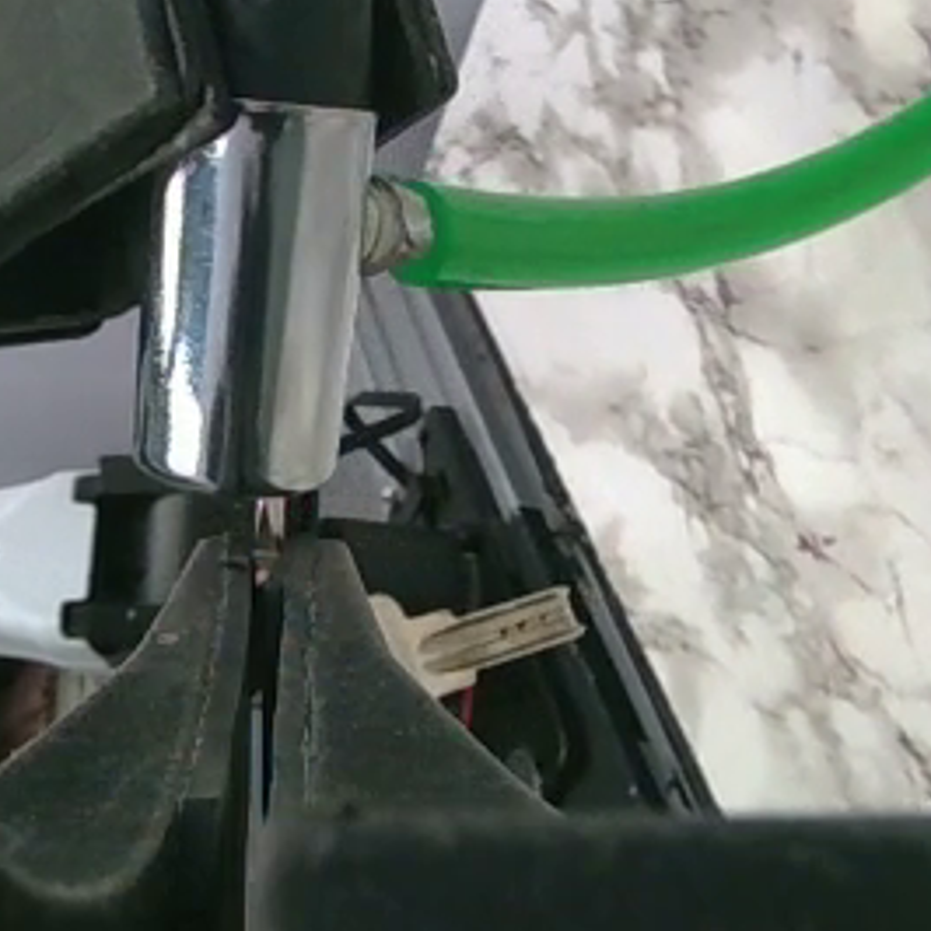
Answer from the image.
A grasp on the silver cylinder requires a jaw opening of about 2.1 cm.
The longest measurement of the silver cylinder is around 3.8 cm.
